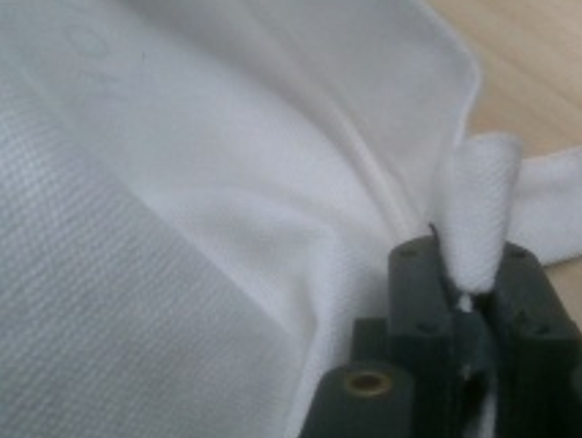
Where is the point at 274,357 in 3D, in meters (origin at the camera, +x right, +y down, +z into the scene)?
(-0.002, 0.024, 0.105)

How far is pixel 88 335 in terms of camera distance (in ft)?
0.302

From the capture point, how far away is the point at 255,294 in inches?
4.44

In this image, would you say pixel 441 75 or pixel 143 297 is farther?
pixel 441 75

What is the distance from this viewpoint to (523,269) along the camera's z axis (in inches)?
3.45

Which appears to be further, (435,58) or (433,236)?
(435,58)

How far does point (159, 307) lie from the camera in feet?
0.323

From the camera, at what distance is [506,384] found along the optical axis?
0.073 meters

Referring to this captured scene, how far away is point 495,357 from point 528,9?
11.5 cm

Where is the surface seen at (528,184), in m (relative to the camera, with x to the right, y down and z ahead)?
(0.048, -0.007, 0.113)

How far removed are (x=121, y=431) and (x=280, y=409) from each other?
0.96 inches

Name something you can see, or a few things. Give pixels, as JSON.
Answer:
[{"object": "bag", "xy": [28, 195]}]

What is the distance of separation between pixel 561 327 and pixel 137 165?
8.8 cm

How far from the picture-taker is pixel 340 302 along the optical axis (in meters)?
0.105

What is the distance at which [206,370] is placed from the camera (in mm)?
99

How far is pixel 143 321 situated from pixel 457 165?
0.198 feet

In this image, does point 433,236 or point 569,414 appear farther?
point 433,236

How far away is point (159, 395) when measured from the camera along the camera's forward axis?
9.6 centimetres
